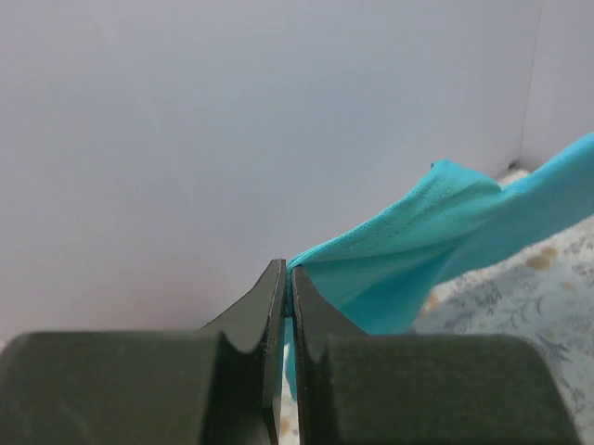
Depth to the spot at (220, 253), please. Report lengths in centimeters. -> Approximately 71.1 cm.
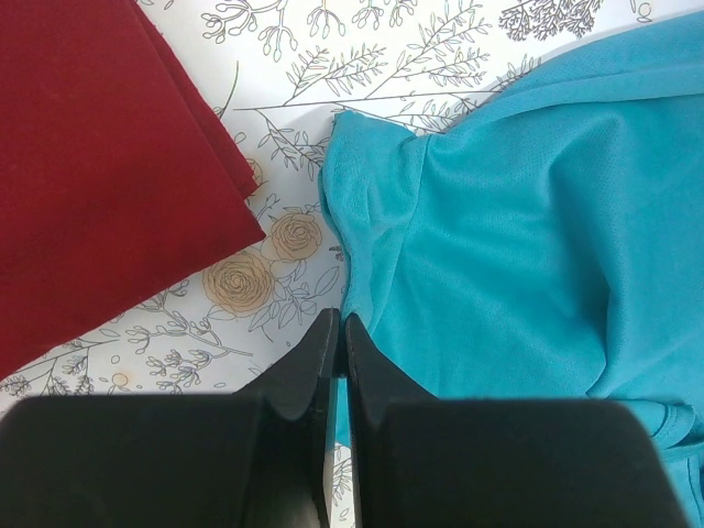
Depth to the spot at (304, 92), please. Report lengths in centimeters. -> Approximately 21.0 cm.
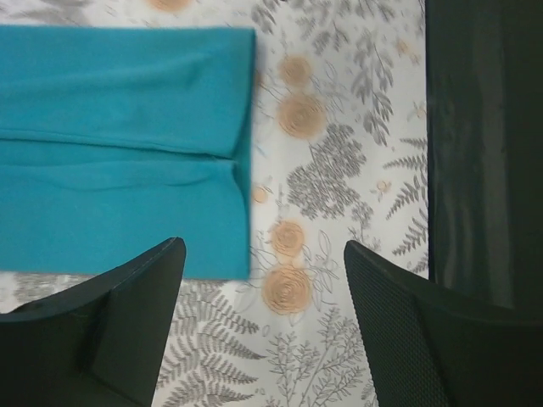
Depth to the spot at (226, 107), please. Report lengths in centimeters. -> Approximately 28.3 cm.
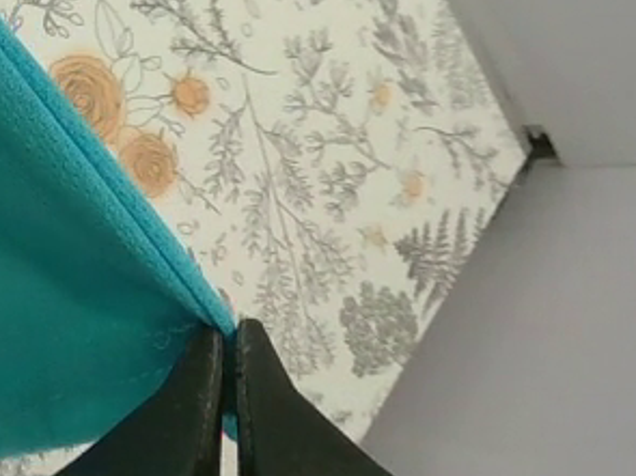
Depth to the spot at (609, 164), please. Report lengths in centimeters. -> Approximately 60.5 cm.
